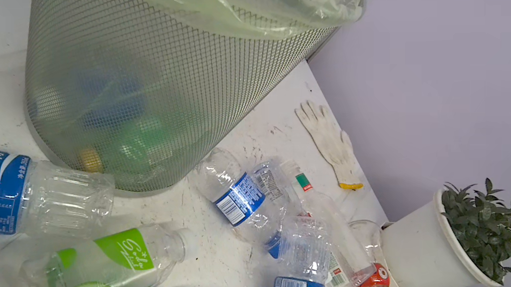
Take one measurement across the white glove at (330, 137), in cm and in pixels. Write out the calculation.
Actual size ≈ 21.4 cm
Opposite edges: (307, 100), (360, 187)
Size in the image = √((360 − 307)² + (187 − 100)²) = 102 px
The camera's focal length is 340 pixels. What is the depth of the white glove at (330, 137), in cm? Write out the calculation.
Depth = focal length × actual size / size in the image = 340 × 21.4 / 102 = 71.3 cm
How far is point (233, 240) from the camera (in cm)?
45.4
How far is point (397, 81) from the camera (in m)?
0.78
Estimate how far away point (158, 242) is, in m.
0.32
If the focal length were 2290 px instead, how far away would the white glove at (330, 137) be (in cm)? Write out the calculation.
Depth = focal length × actual size / size in the image = 2290 × 21.4 / 102 = 480.5 cm
